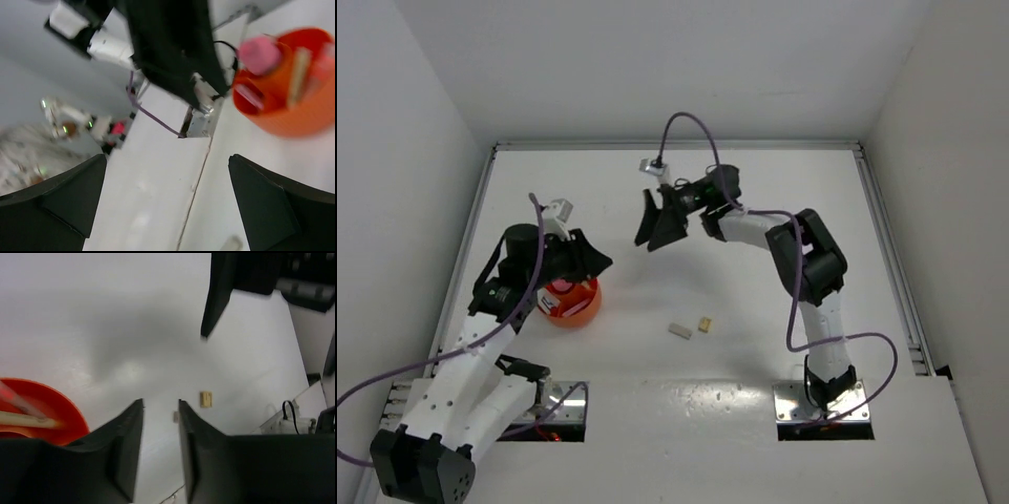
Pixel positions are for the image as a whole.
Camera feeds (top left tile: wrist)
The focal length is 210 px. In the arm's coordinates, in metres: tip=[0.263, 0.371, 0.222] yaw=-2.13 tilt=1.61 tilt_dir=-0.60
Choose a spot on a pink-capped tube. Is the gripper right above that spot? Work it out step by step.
Pink-capped tube: at (260, 54)
Spot straight below the gripper: (301, 229)
Offset right in the image ≈ 0.081 m (as if seen from straight overhead; perspective puts the point's pixel left of the landing spot)
Offset up in the image ≈ 0.155 m
Image right, in the arm's axes = (cos(yaw), sin(yaw)) = (cos(-2.13), sin(-2.13)) = (-0.531, -0.848)
Image up, in the arm's axes = (-sin(yaw), cos(yaw)) = (0.848, -0.531)
Move = offset right · image right + offset up · image up = 0.081 · (-0.531, -0.848) + 0.155 · (0.848, -0.531) = (0.088, -0.151) m
Goal = tip + move = (0.263, 0.371) + (0.088, -0.151) = (0.351, 0.220) m
Distance to move = √(0.088² + (-0.151)²) = 0.175 m
Lined up (within 0.02 m)? 0.175 ≥ 0.02, so no
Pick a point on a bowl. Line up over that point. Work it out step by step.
Bowl: at (293, 117)
Spot straight below the gripper: (301, 229)
Offset right in the image ≈ 0.068 m (as if seen from straight overhead; perspective puts the point's pixel left of the landing spot)
Offset up in the image ≈ 0.099 m
Image right, in the arm's axes = (cos(yaw), sin(yaw)) = (cos(-2.13), sin(-2.13)) = (-0.531, -0.848)
Image up, in the arm's axes = (-sin(yaw), cos(yaw)) = (0.848, -0.531)
Move = offset right · image right + offset up · image up = 0.068 · (-0.531, -0.848) + 0.099 · (0.848, -0.531) = (0.048, -0.110) m
Goal = tip + move = (0.263, 0.371) + (0.048, -0.110) = (0.311, 0.261) m
Distance to move = √(0.048² + (-0.110)²) = 0.120 m
Already lined up (within 0.02 m)? 0.120 ≥ 0.02, so no
